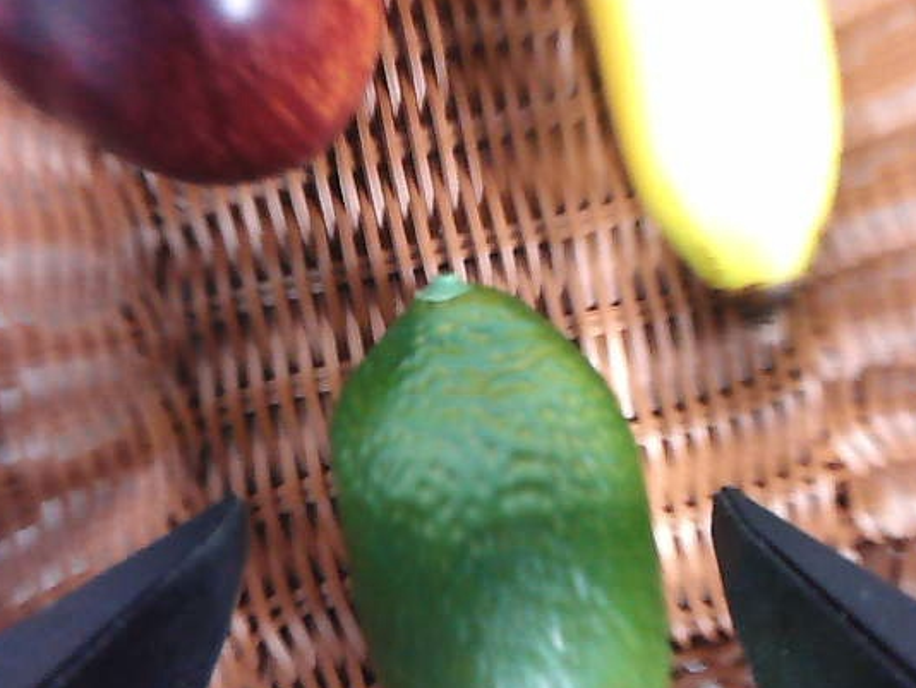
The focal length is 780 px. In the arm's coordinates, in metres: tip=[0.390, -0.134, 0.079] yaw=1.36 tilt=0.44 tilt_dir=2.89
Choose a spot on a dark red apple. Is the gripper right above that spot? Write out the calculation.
Dark red apple: pixel (179, 35)
Where the gripper would land: (489, 514)
Offset right in the image ~ -0.045 m
Offset up in the image ~ 0.071 m
Image right, in the arm's axes = (cos(yaw), sin(yaw)) = (cos(1.36), sin(1.36)) = (0.209, 0.978)
Image up, in the arm's axes = (-sin(yaw), cos(yaw)) = (-0.978, 0.209)
Move = offset right * image right + offset up * image up = -0.045 * (0.209, 0.978) + 0.071 * (-0.978, 0.209) = (-0.079, -0.029) m
Target = tip + move = (0.390, -0.134) + (-0.079, -0.029) = (0.311, -0.163) m
Length of the move = sqrt((-0.079)**2 + (-0.029)**2) = 0.084 m
Lined up (within 0.02 m)? 0.084 >= 0.02, so no
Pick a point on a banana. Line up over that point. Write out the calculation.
Banana: pixel (719, 88)
Where the gripper would land: (489, 514)
Offset right in the image ~ 0.040 m
Offset up in the image ~ 0.072 m
Image right, in the arm's axes = (cos(yaw), sin(yaw)) = (cos(1.36), sin(1.36)) = (0.209, 0.978)
Image up, in the arm's axes = (-sin(yaw), cos(yaw)) = (-0.978, 0.209)
Move = offset right * image right + offset up * image up = 0.040 * (0.209, 0.978) + 0.072 * (-0.978, 0.209) = (-0.062, 0.054) m
Target = tip + move = (0.390, -0.134) + (-0.062, 0.054) = (0.328, -0.080) m
Length of the move = sqrt((-0.062)**2 + 0.054**2) = 0.082 m
Lined up before moving (within 0.02 m)? 0.082 >= 0.02, so no
